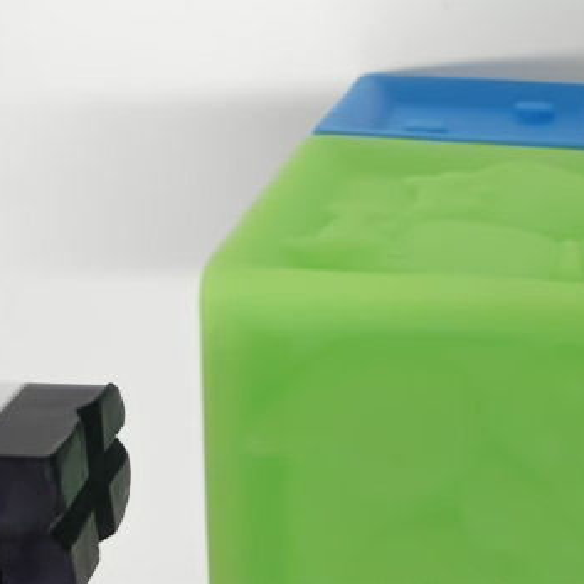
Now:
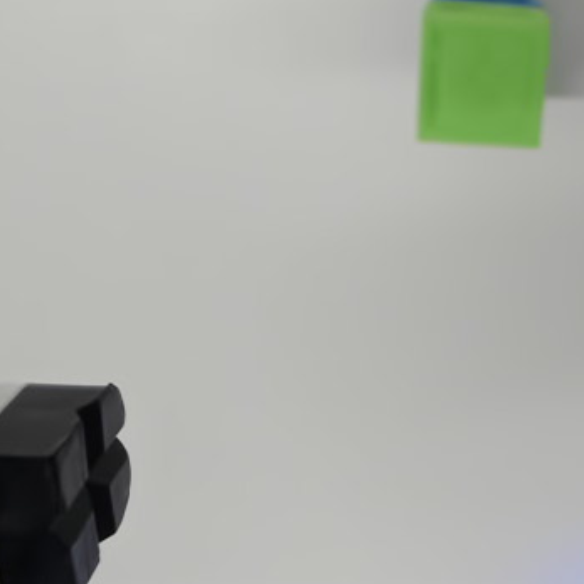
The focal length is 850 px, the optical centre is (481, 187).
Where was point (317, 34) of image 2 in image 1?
[70, 179]
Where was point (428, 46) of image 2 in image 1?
[233, 412]
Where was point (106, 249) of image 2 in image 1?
out of view
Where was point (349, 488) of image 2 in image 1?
out of view
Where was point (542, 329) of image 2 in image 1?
out of view
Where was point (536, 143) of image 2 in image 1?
out of view
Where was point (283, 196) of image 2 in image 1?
hidden
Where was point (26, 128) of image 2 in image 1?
out of view
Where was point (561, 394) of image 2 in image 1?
out of view
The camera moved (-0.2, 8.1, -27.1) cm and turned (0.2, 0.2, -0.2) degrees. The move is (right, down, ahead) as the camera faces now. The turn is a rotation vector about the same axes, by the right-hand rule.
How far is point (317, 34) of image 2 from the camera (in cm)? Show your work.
Same point in image 1: (70, 179)
Lens distortion: small
Without the rotation = (70, 179) rotated by (-0.2, -0.2, 0.2) degrees = (66, 181)
Shift in x = 66 - 317 = -251 px
Pixels from centre = 66 - 481 = -415 px
Depth = (focal length * move right - pixels from centre * move ahead) / shift = (850 * (-0.2) - (-415) * (-27.1)) / (-251) = (-170 - 11246.5) / (-251) = -11416.5 / (-251) = 45.5 cm
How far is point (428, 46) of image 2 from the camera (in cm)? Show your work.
Same point in image 1: (233, 412)
Lens distortion: small
Without the rotation = (233, 412) rotated by (-0.2, -0.2, 0.2) degrees = (229, 415)
Shift in y = 415 - 46 = 369 px
Pixels from centre = 415 - 187 = 228 px
Depth = (focal length * move down - pixels from centre * move ahead) / shift = (850 * 8.1 - 228 * (-27.1)) / 369 = (6885 - (-6178.8)) / 369 = 13063.8 / 369 = 35.4 cm
